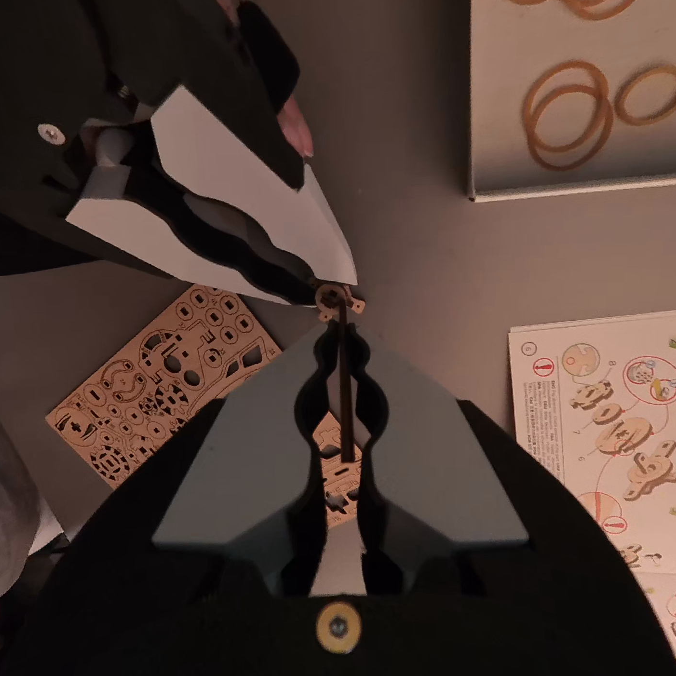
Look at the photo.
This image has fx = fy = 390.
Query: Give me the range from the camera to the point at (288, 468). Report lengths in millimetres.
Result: Approximately 76 millimetres.
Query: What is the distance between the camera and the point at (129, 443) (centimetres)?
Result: I'd say 25.7 centimetres.
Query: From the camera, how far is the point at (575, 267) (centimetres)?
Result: Maybe 16.3 centimetres.
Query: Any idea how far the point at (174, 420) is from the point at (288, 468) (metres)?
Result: 0.190 metres
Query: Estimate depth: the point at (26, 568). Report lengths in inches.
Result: Close to 67.6 inches.
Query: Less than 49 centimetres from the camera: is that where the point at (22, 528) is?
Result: Yes
